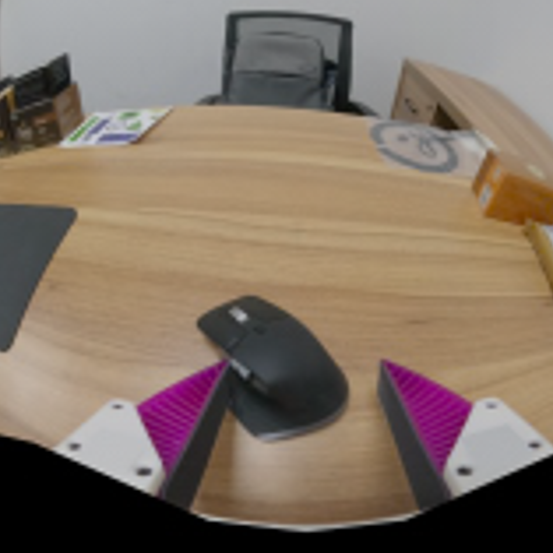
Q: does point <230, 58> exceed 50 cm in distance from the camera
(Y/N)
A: Y.
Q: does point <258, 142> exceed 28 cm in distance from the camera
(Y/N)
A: Y.
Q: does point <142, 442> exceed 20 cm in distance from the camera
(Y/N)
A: N.
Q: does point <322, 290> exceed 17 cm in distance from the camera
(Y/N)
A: Y.
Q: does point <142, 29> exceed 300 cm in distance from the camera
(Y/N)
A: N.
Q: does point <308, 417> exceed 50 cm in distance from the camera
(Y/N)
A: N.
